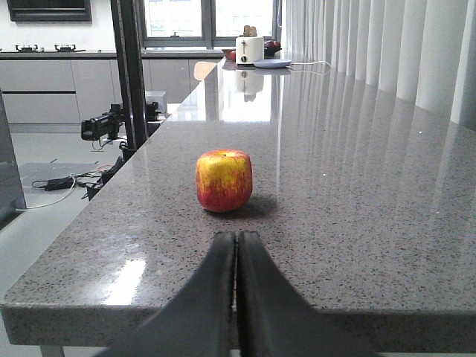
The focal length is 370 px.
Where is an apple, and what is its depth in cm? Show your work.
Location: (224, 181)
Edges: (224, 149), (224, 212)
Apparent size = 212 - 149 = 63 px
Real size ≈ 7.3 cm
Distance = focal length · real size / apparent size = 370 · 7.3 / 63 = 42.9 cm
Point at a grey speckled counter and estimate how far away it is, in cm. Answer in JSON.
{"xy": [358, 163], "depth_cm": 57.8}
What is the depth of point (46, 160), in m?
3.351
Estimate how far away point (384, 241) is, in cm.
36.7
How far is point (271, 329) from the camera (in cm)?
6.8
